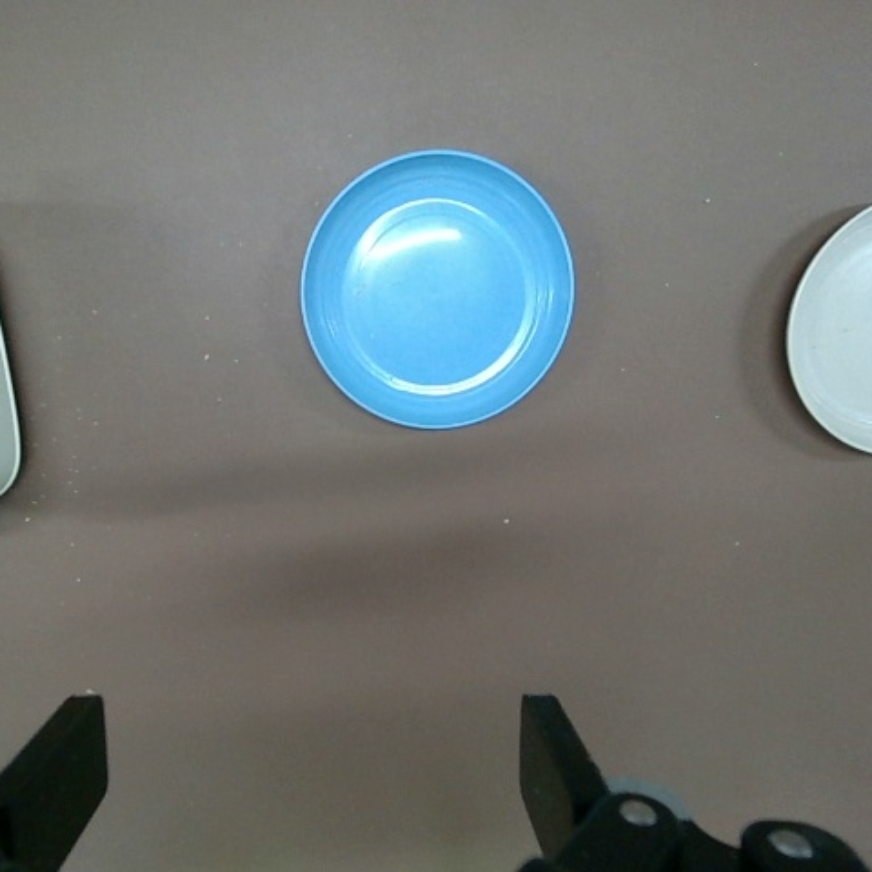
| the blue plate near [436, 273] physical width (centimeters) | 19.8 |
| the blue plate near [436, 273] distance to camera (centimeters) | 52.4 |
